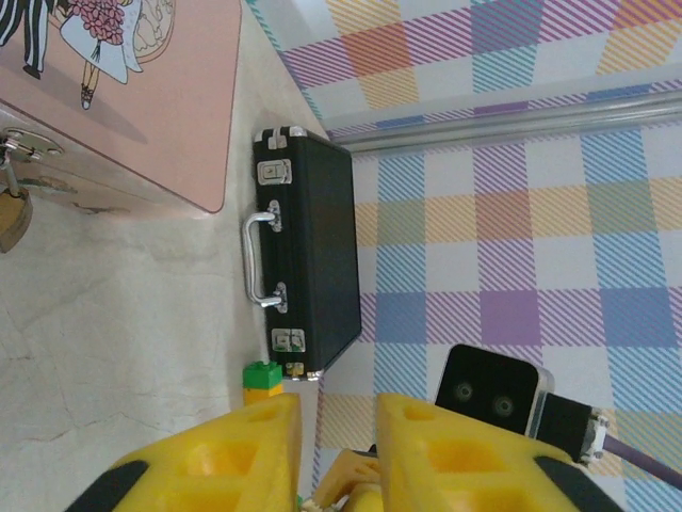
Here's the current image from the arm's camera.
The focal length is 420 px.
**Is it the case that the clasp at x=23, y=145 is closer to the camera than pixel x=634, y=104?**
Yes.

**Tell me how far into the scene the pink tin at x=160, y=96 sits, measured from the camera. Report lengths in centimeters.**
22.5

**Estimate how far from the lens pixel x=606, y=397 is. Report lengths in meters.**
0.598

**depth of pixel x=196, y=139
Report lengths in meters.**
0.254

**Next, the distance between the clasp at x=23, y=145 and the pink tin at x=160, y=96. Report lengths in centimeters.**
7.6

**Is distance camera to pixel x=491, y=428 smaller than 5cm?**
No.

